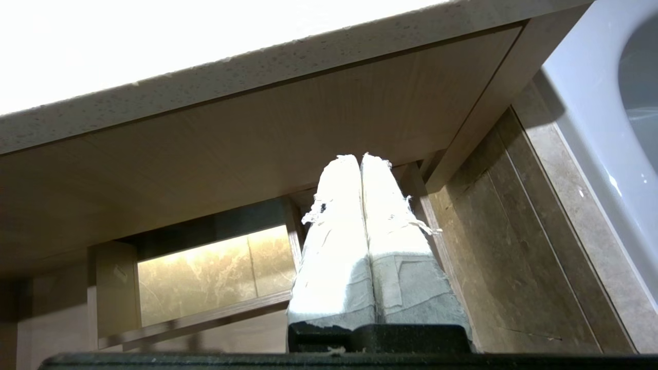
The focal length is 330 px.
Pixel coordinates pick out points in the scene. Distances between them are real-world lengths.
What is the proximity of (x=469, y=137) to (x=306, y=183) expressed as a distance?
267 millimetres

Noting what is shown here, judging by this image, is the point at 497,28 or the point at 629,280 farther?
the point at 629,280

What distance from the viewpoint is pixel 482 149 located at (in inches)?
22.29

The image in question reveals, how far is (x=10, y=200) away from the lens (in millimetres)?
337

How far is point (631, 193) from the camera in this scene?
389 millimetres

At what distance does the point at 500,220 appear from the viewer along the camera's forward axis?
1.879ft

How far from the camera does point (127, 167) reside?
1.103 ft

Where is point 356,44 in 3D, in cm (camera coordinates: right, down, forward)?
(1.7, -9.8, 22.6)

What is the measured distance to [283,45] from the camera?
0.210 m

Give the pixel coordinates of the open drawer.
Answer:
[205, 313]

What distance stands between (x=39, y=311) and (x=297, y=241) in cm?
60.6

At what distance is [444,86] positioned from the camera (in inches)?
13.74

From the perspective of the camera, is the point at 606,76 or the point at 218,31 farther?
the point at 606,76

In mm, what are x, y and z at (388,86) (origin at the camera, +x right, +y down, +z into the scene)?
(55, -98, 321)

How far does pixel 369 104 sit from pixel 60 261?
2.368 feet

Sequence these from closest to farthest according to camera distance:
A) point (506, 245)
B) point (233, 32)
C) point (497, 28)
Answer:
point (233, 32) < point (497, 28) < point (506, 245)

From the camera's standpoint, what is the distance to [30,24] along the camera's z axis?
0.226m

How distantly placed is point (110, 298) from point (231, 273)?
0.355m
